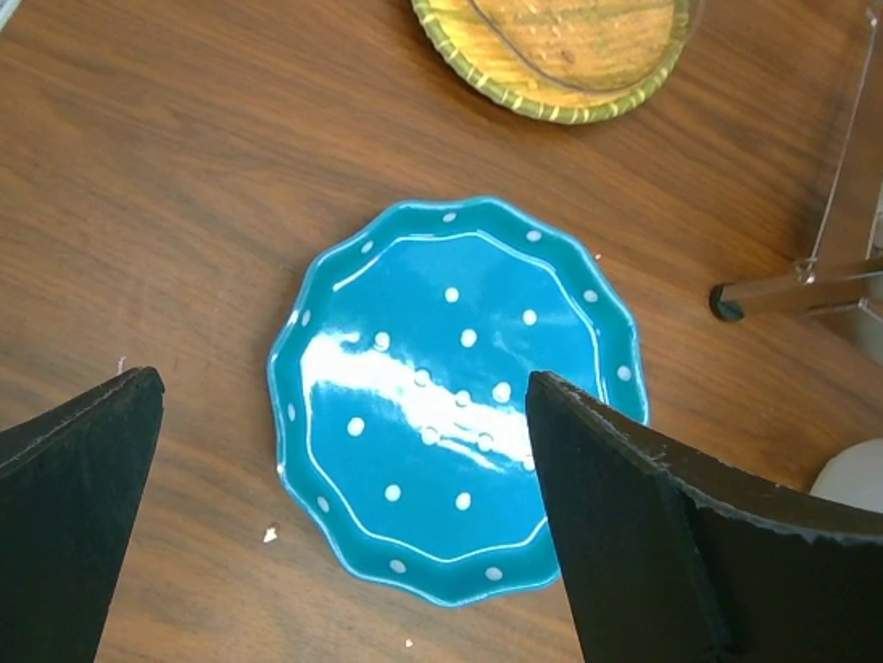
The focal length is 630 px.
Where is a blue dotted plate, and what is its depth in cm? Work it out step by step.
Position in the image: (422, 323)
Opposite edges: (360, 576), (540, 223)
Span in pixels = √((540 − 360)² + (576 − 223)²) = 396 px
Real span ≈ 19.2 cm
Distance from the camera = focal length × real span / span in pixels = 630 × 19.2 / 396 = 30.5 cm
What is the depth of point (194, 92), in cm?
31.9
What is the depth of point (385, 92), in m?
0.34
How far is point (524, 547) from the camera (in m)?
0.31
